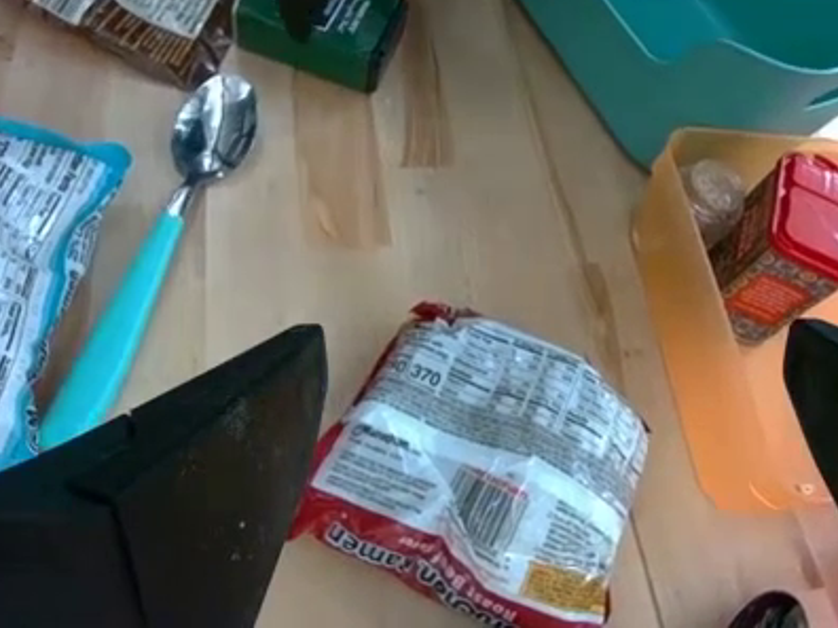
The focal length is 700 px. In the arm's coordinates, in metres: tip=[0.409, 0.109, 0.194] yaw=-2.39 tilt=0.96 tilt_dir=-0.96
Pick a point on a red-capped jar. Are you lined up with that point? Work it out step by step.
Red-capped jar: at (788, 259)
Spot straight below the gripper: (437, 555)
Offset right in the image ≈ 0.146 m
Offset up in the image ≈ 0.124 m
Image right, in the arm's axes = (cos(yaw), sin(yaw)) = (cos(-2.39), sin(-2.39)) = (-0.731, -0.683)
Image up, in the arm's axes = (-sin(yaw), cos(yaw)) = (0.683, -0.731)
Move = offset right × image right + offset up × image up = 0.146 × (-0.731, -0.683) + 0.124 × (0.683, -0.731) = (-0.022, -0.190) m
New position = tip + move = (0.409, 0.109) + (-0.022, -0.190) = (0.387, -0.081) m
Length of the move = √((-0.022)² + (-0.190)²) = 0.191 m
Lined up (within 0.02 m)? 0.191 ≥ 0.02, so no
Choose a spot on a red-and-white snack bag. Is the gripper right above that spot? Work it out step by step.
Red-and-white snack bag: at (477, 470)
Spot straight below the gripper: (437, 555)
Offset right in the image ≈ 0.012 m
Offset up in the image ≈ 0.029 m
Image right, in the arm's axes = (cos(yaw), sin(yaw)) = (cos(-2.39), sin(-2.39)) = (-0.731, -0.683)
Image up, in the arm's axes = (-sin(yaw), cos(yaw)) = (0.683, -0.731)
Move = offset right × image right + offset up × image up = 0.012 × (-0.731, -0.683) + 0.029 × (0.683, -0.731) = (0.011, -0.029) m
New position = tip + move = (0.409, 0.109) + (0.011, -0.029) = (0.420, 0.080) m
Length of the move = √(0.011² + (-0.029)²) = 0.031 m
Lined up (within 0.02 m)? 0.031 ≥ 0.02, so no
